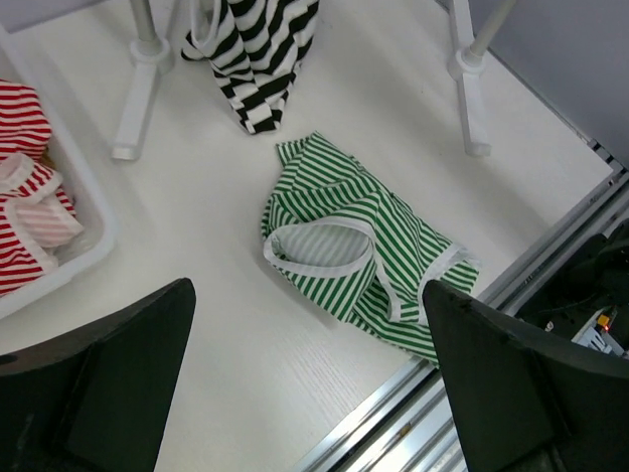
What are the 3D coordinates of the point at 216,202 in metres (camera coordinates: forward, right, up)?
(0.516, -0.128, 0.044)

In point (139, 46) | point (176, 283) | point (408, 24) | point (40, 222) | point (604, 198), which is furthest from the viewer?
point (408, 24)

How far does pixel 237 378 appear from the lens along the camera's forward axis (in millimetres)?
440

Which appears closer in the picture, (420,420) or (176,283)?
(176,283)

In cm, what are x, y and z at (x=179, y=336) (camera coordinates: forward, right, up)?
(13.2, -4.5, -3.4)

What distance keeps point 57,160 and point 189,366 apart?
268mm

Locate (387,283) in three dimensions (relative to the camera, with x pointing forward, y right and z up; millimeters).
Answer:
(469, 88, -57)

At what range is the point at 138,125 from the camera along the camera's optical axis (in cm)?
52.2

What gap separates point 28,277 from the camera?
390 millimetres

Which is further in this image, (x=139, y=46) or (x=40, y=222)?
(x=139, y=46)

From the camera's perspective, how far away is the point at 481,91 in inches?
25.18

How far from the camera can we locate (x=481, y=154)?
23.55 inches

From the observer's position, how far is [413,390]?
464 millimetres

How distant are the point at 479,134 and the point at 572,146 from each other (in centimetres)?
18.3

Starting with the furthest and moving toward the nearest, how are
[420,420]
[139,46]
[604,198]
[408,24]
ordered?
[408,24] > [604,198] > [139,46] > [420,420]

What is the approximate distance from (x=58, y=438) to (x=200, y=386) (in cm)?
39.2

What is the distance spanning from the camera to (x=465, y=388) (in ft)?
0.365

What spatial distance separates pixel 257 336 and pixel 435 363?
21.7 centimetres

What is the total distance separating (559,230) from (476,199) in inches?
5.34

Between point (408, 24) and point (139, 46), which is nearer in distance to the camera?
point (139, 46)

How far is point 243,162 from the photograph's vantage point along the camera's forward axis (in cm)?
54.4

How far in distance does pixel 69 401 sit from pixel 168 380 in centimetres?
5.1

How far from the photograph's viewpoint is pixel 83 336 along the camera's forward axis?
0.292 ft
